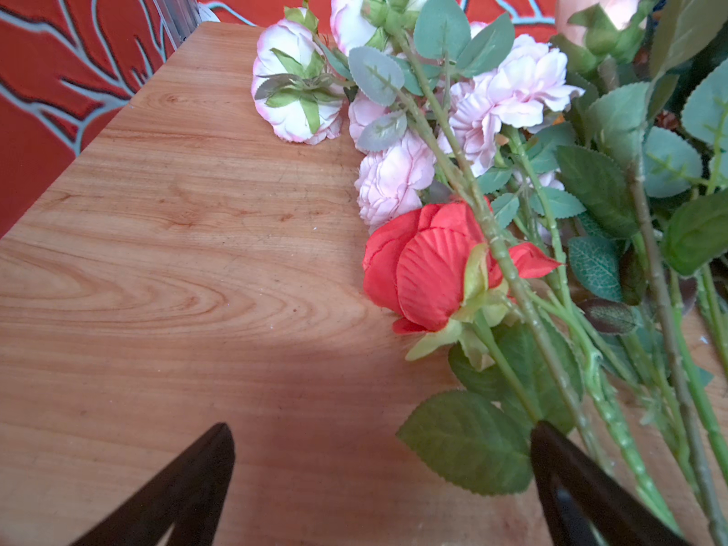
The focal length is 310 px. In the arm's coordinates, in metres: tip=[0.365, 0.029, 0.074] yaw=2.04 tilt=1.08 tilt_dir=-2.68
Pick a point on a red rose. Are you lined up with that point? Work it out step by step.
Red rose: at (417, 253)
Spot straight below the gripper: (374, 458)
Gap right in the image ≈ 0.018 m
Gap up in the image ≈ 0.068 m
Image right, in the arm's axes = (cos(yaw), sin(yaw)) = (cos(2.04), sin(2.04)) = (-0.452, 0.892)
Image up, in the arm's axes = (-sin(yaw), cos(yaw)) = (-0.892, -0.452)
Move = gap right × image right + gap up × image up = 0.018 × (-0.452, 0.892) + 0.068 × (-0.892, -0.452) = (-0.069, -0.015) m
Target = tip + move = (0.365, 0.029) + (-0.069, -0.015) = (0.296, 0.014) m
Distance to move = √((-0.069)² + (-0.015)²) = 0.071 m
Lined up (within 0.02 m)? 0.071 ≥ 0.02, so no
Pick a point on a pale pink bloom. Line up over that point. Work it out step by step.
Pale pink bloom: at (289, 37)
Spot straight below the gripper: (374, 458)
Gap right in the image ≈ -0.064 m
Gap up in the image ≈ 0.243 m
Image right, in the arm's axes = (cos(yaw), sin(yaw)) = (cos(2.04), sin(2.04)) = (-0.452, 0.892)
Image up, in the arm's axes = (-sin(yaw), cos(yaw)) = (-0.892, -0.452)
Move = gap right × image right + gap up × image up = -0.064 × (-0.452, 0.892) + 0.243 × (-0.892, -0.452) = (-0.188, -0.167) m
Target = tip + move = (0.365, 0.029) + (-0.188, -0.167) = (0.177, -0.138) m
Distance to move = √((-0.188)² + (-0.167)²) = 0.251 m
Lined up before the move (within 0.02 m)? 0.251 ≥ 0.02, so no
